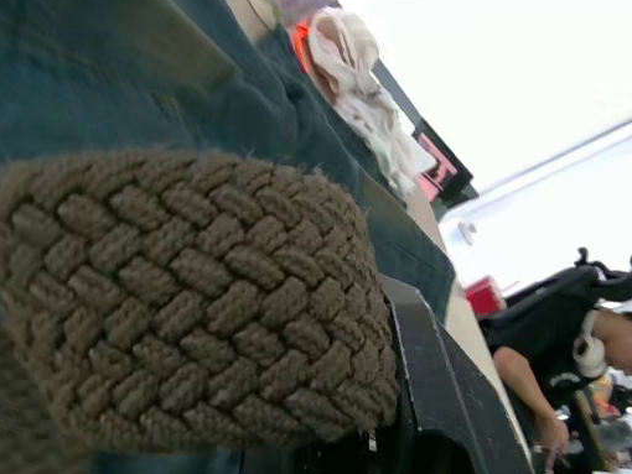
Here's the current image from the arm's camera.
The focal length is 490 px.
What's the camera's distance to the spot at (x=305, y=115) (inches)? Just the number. 15.1
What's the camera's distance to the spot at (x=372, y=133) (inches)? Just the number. 22.6
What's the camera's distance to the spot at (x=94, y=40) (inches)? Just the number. 9.1
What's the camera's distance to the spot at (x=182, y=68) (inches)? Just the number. 11.3
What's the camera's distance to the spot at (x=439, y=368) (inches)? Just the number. 2.6
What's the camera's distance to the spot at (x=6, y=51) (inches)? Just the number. 7.6
